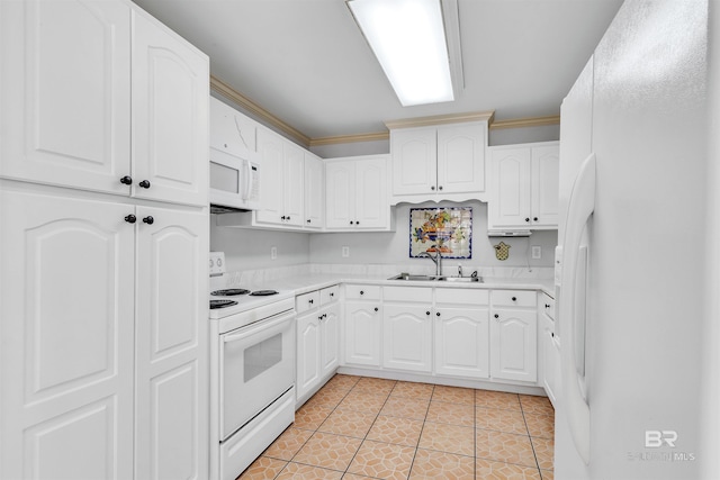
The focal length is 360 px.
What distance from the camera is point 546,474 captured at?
1.92 metres

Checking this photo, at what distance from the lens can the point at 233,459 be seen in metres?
1.86

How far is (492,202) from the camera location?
10.8ft

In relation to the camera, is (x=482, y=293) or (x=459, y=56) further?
(x=482, y=293)

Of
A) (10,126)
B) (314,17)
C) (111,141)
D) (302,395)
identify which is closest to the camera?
(10,126)

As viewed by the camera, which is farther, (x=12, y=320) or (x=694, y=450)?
(x=12, y=320)

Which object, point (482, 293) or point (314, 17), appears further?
point (482, 293)

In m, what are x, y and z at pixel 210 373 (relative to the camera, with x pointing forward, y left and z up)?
(1.76, 0.74, -0.66)

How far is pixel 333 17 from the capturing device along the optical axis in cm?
191

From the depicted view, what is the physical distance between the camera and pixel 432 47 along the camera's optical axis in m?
1.94

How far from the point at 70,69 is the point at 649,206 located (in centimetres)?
153

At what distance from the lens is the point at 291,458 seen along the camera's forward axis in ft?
6.84

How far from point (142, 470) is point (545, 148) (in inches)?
137

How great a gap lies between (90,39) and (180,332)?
3.75ft

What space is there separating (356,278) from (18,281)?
108 inches

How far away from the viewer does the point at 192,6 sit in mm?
1815

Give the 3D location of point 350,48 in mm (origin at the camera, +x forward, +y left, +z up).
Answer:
(2213, 59, 1188)

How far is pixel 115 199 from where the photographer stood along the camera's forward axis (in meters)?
1.29

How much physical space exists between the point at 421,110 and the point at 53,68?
2.67 m

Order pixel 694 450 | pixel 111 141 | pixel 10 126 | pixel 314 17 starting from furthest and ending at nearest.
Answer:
pixel 314 17, pixel 111 141, pixel 10 126, pixel 694 450

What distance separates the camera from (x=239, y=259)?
2895 millimetres

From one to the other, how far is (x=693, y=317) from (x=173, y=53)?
73.1 inches

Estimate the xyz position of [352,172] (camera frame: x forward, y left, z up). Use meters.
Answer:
(3.68, 0.08, 0.70)
